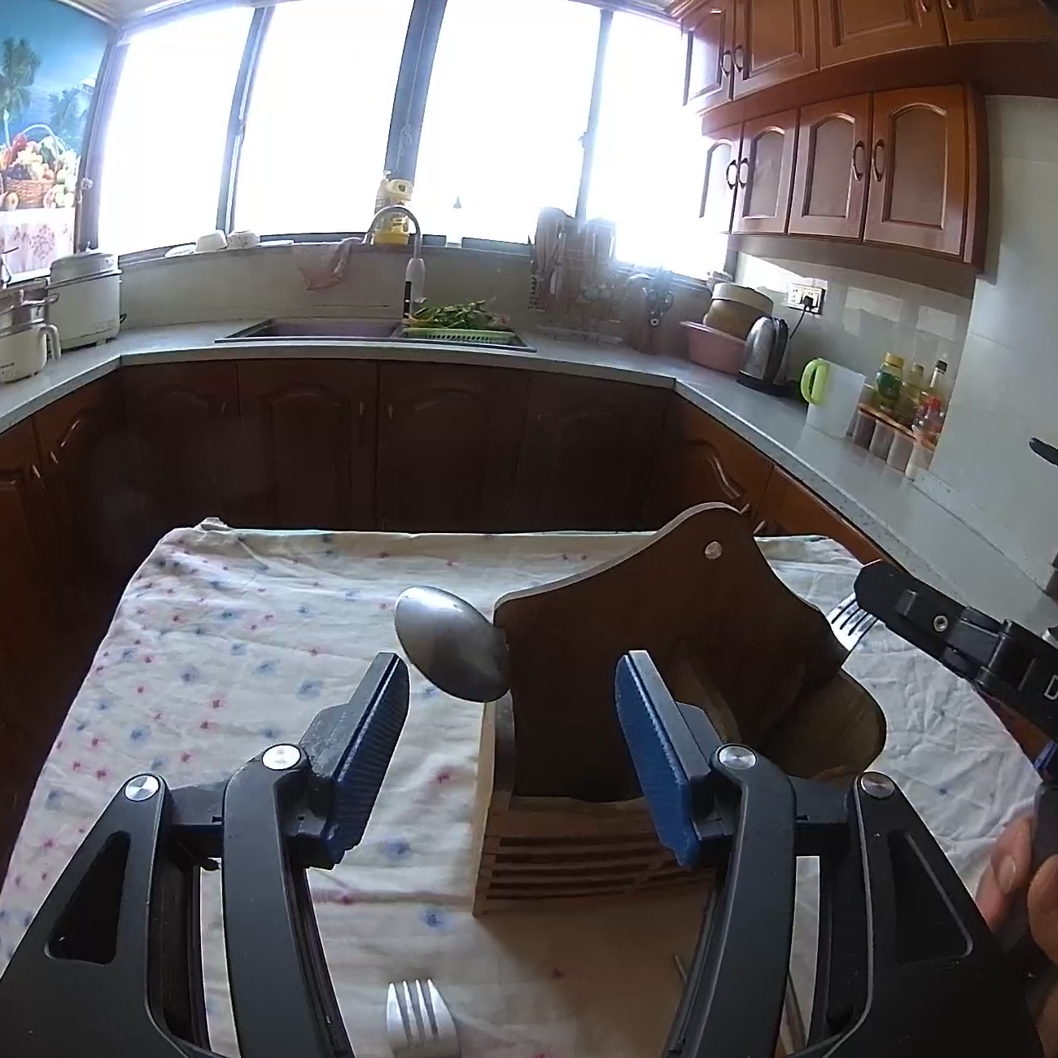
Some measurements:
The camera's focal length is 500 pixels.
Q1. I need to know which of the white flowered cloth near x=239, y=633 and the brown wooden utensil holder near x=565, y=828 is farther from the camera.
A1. I'd go with the white flowered cloth.

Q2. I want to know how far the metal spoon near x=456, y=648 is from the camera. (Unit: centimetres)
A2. The metal spoon near x=456, y=648 sits about 11.6 centimetres away.

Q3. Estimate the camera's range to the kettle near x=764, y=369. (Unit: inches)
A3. Estimated at 47.8 inches.

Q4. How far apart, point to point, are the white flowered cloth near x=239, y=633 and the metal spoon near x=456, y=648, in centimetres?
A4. Just about 27.4 centimetres.

